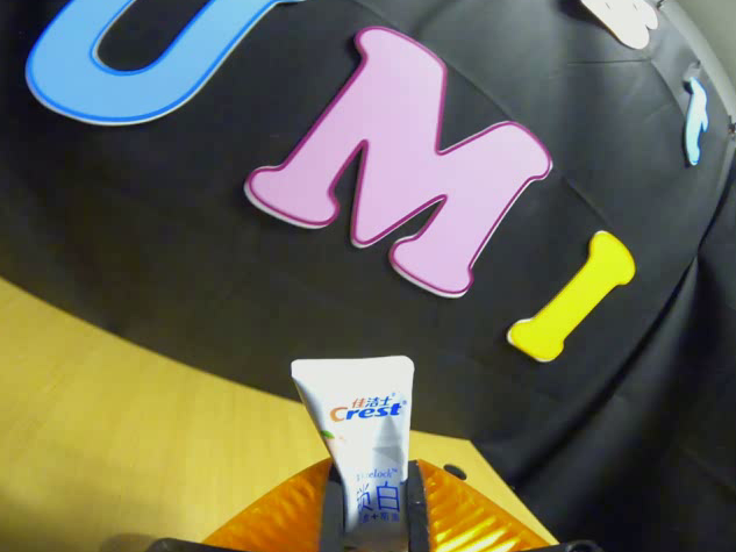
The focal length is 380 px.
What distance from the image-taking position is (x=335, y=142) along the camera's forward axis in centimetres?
44.0

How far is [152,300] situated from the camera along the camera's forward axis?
0.476 metres

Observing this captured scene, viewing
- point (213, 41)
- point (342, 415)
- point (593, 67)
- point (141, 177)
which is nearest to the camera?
point (342, 415)

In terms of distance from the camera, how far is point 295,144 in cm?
43.0

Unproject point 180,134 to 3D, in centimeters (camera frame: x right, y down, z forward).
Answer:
(-22.9, -20.0, 38.5)

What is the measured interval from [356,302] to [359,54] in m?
0.397

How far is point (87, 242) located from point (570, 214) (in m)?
0.754

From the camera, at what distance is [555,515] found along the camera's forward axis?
67.4 centimetres

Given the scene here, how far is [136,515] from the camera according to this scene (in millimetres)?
235

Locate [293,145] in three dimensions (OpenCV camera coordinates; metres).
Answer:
(-0.093, -0.184, 0.430)

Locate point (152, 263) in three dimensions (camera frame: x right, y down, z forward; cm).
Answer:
(-29.6, -2.5, 45.2)

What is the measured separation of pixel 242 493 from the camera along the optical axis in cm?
35.0

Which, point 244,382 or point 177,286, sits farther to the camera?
point 244,382

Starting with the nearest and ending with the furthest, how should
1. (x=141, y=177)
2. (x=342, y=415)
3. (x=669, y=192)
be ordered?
(x=342, y=415)
(x=141, y=177)
(x=669, y=192)

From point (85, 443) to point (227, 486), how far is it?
0.583 ft

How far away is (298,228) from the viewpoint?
47.9cm

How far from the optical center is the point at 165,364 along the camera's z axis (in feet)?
1.676

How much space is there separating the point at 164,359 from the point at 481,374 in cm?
57.1

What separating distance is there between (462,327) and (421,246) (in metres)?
0.184

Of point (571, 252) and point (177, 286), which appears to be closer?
point (177, 286)

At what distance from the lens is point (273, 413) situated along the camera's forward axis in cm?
55.3

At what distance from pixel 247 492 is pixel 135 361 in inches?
10.88

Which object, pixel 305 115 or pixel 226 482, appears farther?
pixel 305 115
